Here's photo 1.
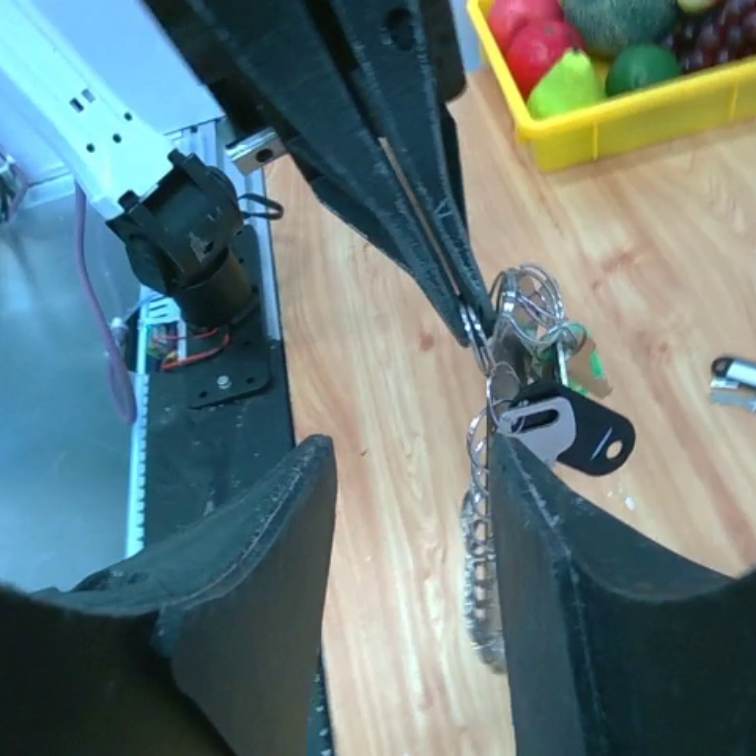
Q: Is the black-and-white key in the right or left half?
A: right
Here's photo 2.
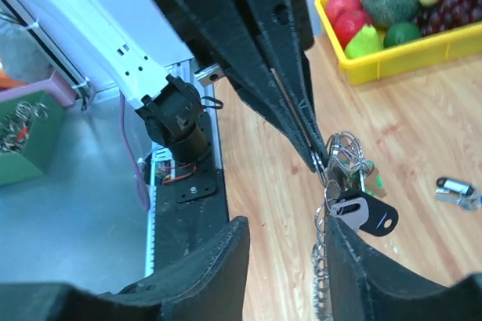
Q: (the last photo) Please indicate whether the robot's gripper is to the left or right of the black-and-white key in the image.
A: left
